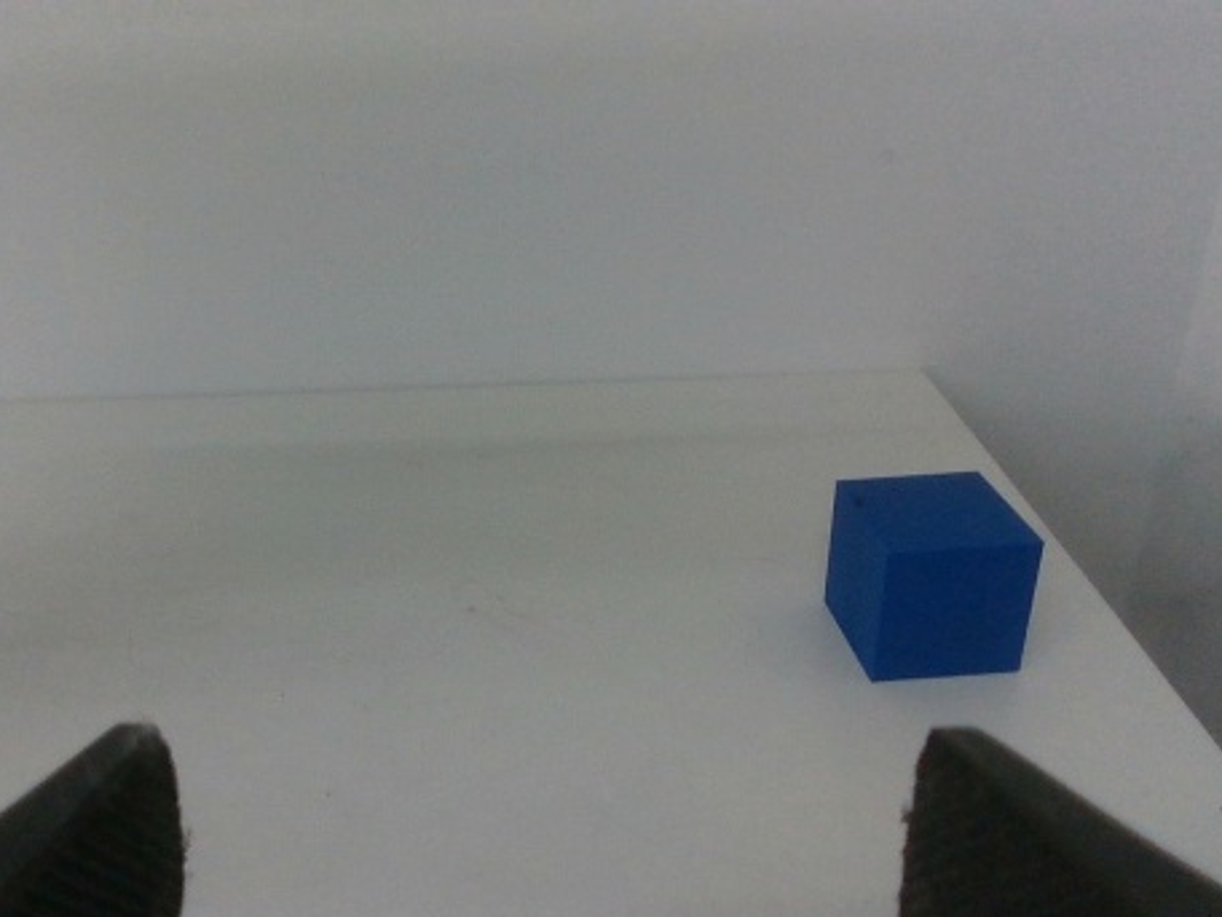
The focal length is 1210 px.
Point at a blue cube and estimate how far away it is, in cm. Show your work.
Position in the image: (931, 575)
Endpoints: (826, 576), (1038, 576)
Size in pixels = 1038 − 826 = 212 px
Real size ≈ 6.9 cm
Distance = focal length × real size / size in pixels = 1210 × 6.9 / 212 = 39.4 cm
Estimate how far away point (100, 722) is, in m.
0.403
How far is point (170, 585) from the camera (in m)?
0.479
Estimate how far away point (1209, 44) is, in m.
0.571
